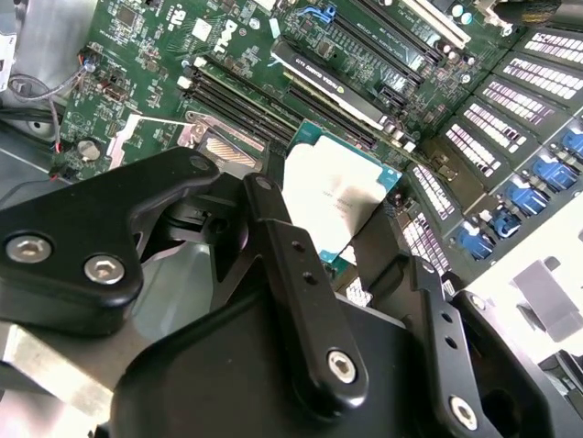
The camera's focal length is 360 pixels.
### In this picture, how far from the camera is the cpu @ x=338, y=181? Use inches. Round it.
6 inches

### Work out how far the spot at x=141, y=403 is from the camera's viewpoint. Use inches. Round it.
2 inches

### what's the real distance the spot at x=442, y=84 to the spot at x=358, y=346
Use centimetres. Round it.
28 centimetres

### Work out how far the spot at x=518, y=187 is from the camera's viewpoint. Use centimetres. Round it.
22 centimetres

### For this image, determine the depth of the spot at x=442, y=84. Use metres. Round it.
0.30 metres

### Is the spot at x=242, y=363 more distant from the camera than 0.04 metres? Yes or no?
yes

